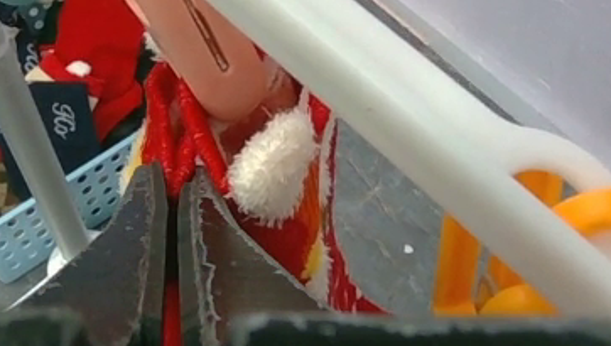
Tell me the distance between the camera and the spot at pixel x=176, y=281.
The depth is 3.4 in.

Is the spot at pixel x=497, y=174 or is the spot at pixel x=140, y=188 the farther one from the camera?
The spot at pixel x=140, y=188 is the more distant one.

Is the separation between the spot at pixel x=250, y=16 and the camera under 9 in?
Yep

distance camera the spot at pixel x=410, y=26
Looks like 28.0 in.

